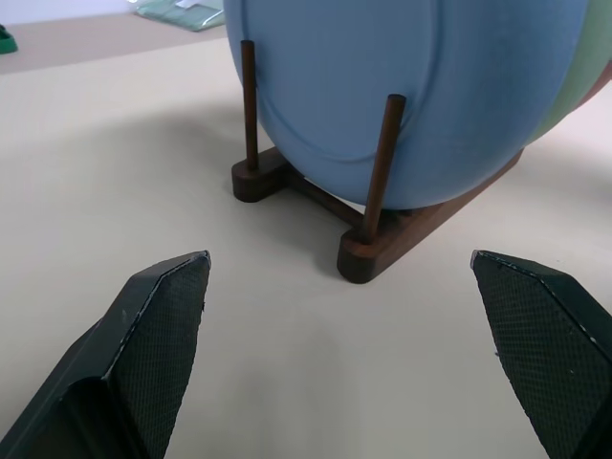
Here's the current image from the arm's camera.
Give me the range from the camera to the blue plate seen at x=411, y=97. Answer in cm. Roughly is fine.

Approx. 15 cm

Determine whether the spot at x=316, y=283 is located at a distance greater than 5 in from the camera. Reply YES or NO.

YES

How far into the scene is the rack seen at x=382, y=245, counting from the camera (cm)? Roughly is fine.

Approx. 20 cm

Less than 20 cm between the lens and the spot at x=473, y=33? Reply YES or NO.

YES

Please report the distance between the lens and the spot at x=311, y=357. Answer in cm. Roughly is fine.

Approx. 16 cm

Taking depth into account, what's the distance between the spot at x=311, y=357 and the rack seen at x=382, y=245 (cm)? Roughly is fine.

Approx. 7 cm

